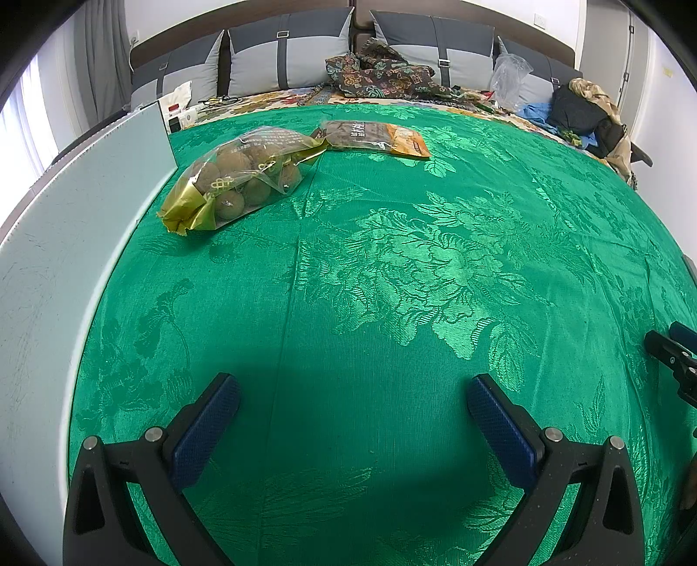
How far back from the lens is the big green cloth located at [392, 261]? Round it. Estimated at 15 cm.
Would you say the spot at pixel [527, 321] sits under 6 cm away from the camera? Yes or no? no
